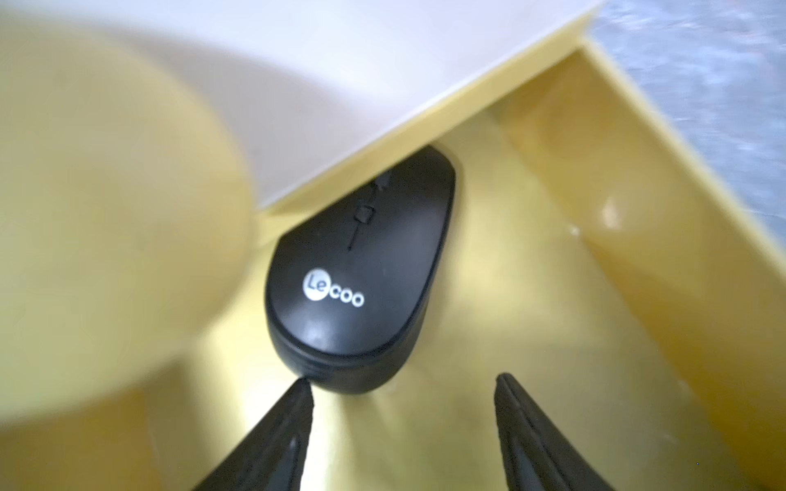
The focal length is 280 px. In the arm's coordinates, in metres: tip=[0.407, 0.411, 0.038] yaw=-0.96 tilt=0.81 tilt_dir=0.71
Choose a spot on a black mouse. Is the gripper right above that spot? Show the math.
Black mouse: pixel (353, 266)
Going straight down, the gripper lands at: (403, 388)
Offset right in the image ≈ -0.014 m
Offset up in the image ≈ 0.038 m
Image right, in the arm's axes = (cos(yaw), sin(yaw)) = (cos(-0.96), sin(-0.96)) = (0.574, -0.819)
Image up, in the arm's axes = (-sin(yaw), cos(yaw)) = (0.819, 0.574)
Move = offset right · image right + offset up · image up = -0.014 · (0.574, -0.819) + 0.038 · (0.819, 0.574) = (0.023, 0.033) m
Goal = tip + move = (0.407, 0.411) + (0.023, 0.033) = (0.430, 0.444) m
Length of the move = √(0.023² + 0.033²) = 0.040 m
Lined up (within 0.02 m)? 0.040 ≥ 0.02, so no
